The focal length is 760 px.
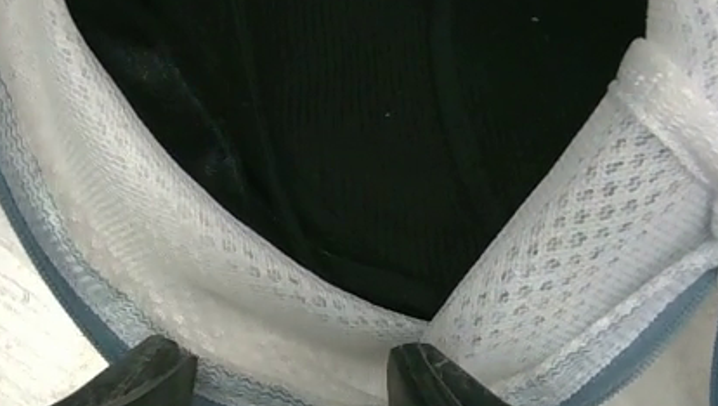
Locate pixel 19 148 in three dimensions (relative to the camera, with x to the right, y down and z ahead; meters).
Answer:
(-0.066, -0.011, 0.142)

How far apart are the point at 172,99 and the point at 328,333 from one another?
77 mm

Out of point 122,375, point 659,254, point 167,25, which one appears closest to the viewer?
point 122,375

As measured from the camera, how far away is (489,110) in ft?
0.630

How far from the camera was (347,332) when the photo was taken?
0.474 feet

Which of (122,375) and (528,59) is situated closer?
(122,375)

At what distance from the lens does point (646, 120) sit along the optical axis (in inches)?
5.16

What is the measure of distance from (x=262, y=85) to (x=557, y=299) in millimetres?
92

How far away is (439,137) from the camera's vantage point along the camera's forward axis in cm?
19.2

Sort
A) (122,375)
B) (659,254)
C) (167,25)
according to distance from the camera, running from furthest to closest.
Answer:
(167,25) → (659,254) → (122,375)

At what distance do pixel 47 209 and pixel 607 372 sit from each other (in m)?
0.113

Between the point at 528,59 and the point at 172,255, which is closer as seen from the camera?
the point at 172,255

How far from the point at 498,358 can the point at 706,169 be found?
48 millimetres

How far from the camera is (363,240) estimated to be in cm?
19.1

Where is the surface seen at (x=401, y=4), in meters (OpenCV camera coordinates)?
(0.010, -0.049, 0.192)

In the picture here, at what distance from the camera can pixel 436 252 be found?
0.190 m

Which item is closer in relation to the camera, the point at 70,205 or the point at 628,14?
the point at 70,205

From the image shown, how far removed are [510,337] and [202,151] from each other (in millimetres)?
89

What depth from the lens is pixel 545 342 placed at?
5.54 inches

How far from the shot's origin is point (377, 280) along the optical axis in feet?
0.621

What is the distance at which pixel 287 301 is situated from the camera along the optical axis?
14.2 cm

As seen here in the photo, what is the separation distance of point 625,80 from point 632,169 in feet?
0.050

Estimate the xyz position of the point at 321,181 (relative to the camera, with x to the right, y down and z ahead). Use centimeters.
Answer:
(-1.0, -0.5, 19.1)
